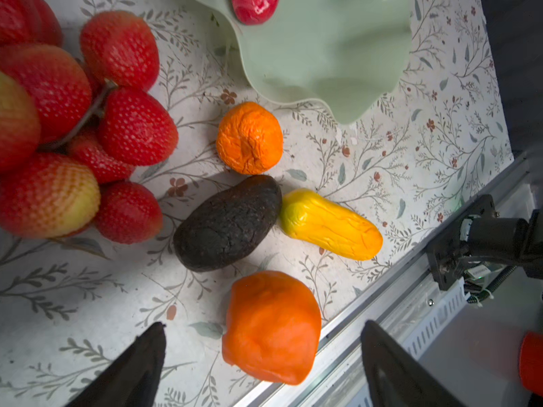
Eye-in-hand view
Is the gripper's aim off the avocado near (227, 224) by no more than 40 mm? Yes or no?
yes

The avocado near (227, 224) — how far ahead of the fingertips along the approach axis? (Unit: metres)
roughly 0.07 m

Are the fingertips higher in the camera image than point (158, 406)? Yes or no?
yes

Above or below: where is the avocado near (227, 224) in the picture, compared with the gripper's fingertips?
above

